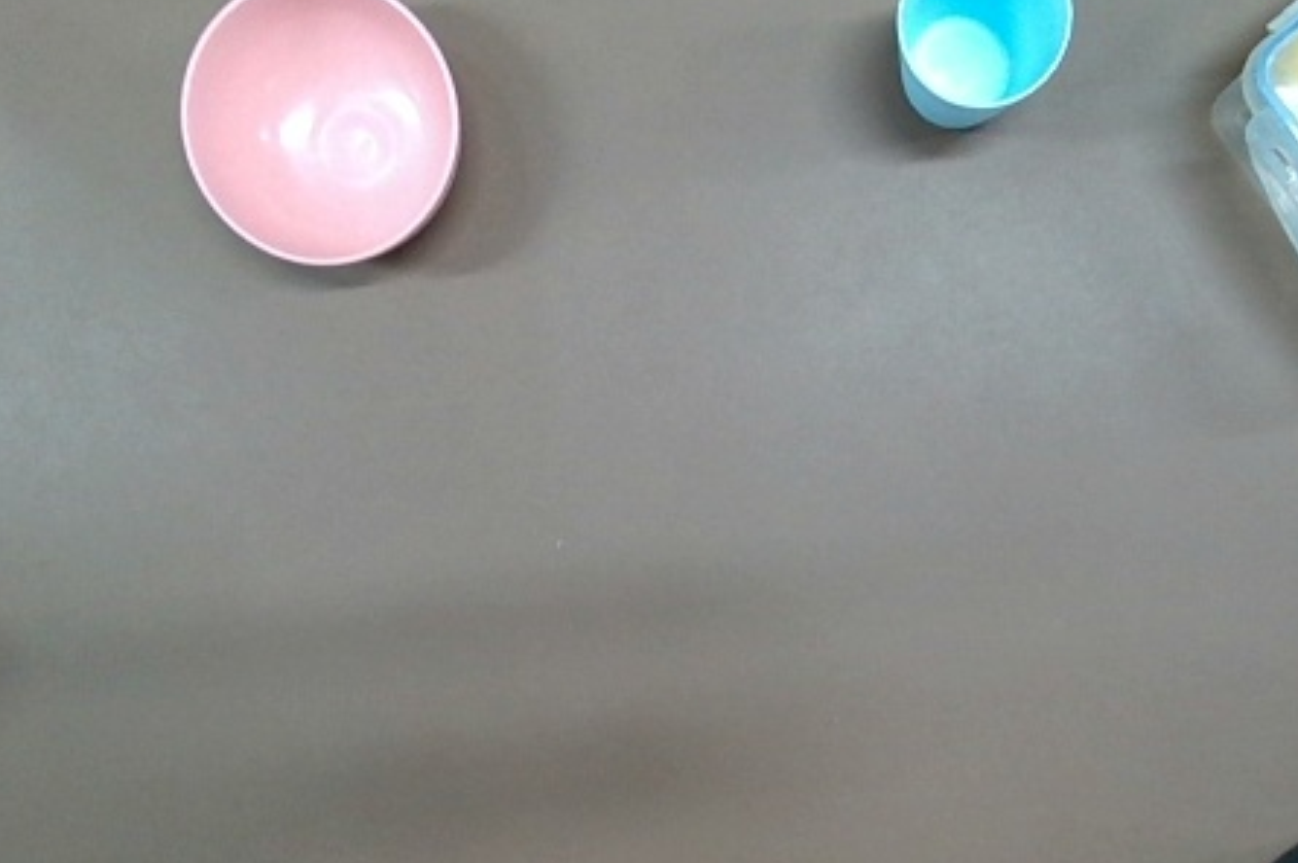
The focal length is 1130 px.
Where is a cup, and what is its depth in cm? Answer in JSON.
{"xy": [984, 13], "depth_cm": 55.5}
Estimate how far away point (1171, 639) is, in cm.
60.6
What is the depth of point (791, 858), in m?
0.631
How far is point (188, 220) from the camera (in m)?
0.589
